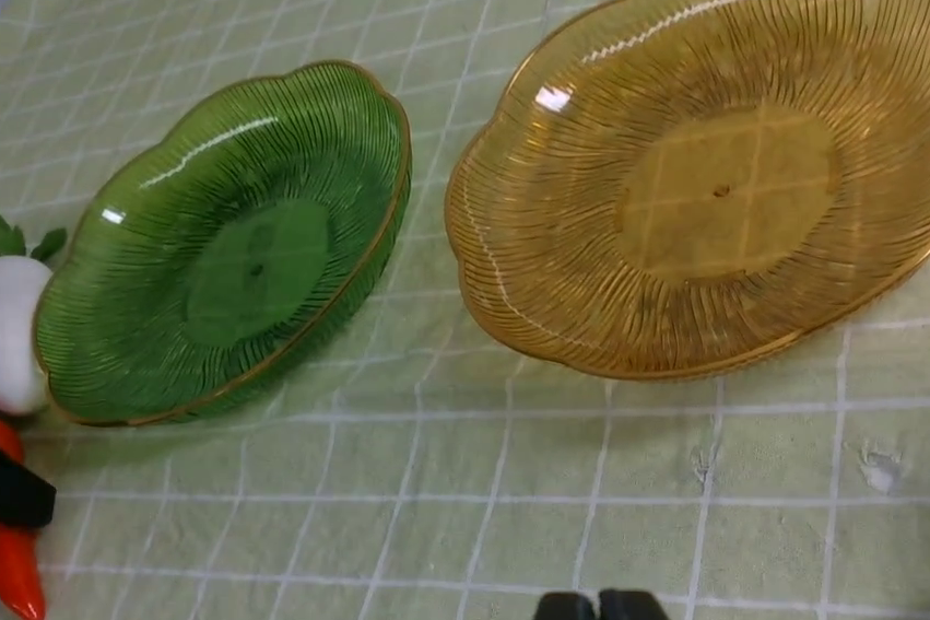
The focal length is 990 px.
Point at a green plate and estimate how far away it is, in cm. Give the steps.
Position in the image: (234, 238)
Edges: (51, 400), (400, 105)
Span in the image = √((400 - 51)² + (400 - 105)²) = 457 px
True span ≈ 25.8 cm
Distance = focal length · true span / span in the image = 990 · 25.8 / 457 = 55.9 cm
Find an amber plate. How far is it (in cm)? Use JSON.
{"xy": [715, 178], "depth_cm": 46.8}
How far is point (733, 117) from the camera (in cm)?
48.3
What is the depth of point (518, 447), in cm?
43.8
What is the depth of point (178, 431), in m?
0.54
